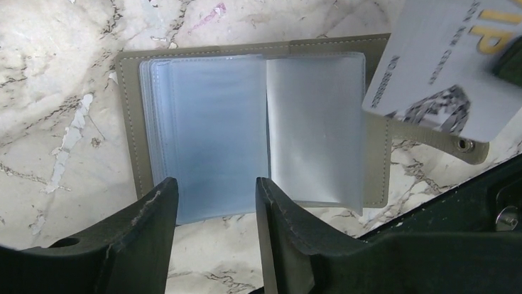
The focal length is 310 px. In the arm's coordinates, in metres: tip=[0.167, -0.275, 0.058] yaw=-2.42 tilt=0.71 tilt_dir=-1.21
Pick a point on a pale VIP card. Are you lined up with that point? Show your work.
Pale VIP card: pixel (436, 90)
Where the gripper would land, going straight down: (204, 166)
Gap right in the image ≈ 0.077 m
Gap up in the image ≈ 0.045 m
Image right, in the arm's axes = (cos(yaw), sin(yaw)) = (cos(-2.42), sin(-2.42)) = (-0.751, -0.661)
Image up, in the arm's axes = (-sin(yaw), cos(yaw)) = (0.661, -0.751)
Move = gap right × image right + gap up × image up = 0.077 × (-0.751, -0.661) + 0.045 × (0.661, -0.751) = (-0.028, -0.085) m
New position = tip + move = (0.167, -0.275) + (-0.028, -0.085) = (0.139, -0.360) m
Distance to move = √((-0.028)² + (-0.085)²) = 0.089 m
Lined up (within 0.02 m)? 0.089 ≥ 0.02, so no
